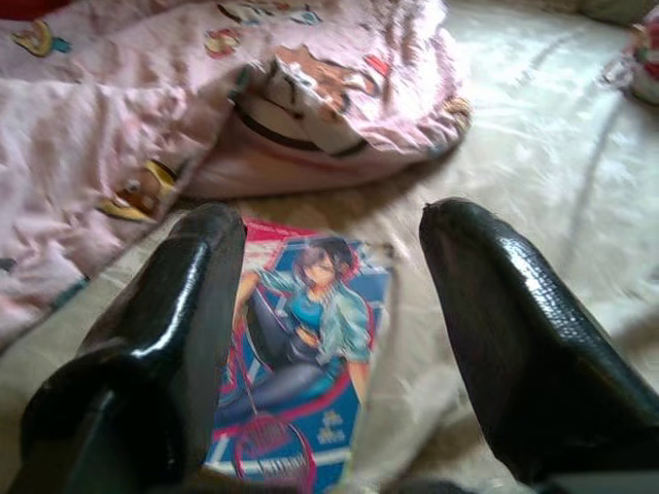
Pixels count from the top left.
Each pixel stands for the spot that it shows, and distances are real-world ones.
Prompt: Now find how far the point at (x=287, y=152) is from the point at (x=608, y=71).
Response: They're about 71.5 cm apart.

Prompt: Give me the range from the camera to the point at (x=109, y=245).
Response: Somewhere near 34.3 cm.

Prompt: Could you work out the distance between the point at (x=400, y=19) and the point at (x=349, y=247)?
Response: 67.0 cm or so.

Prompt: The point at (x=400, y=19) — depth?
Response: Depth: 83.9 cm.

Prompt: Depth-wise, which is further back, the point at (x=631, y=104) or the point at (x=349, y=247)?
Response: The point at (x=631, y=104) is the farther one.

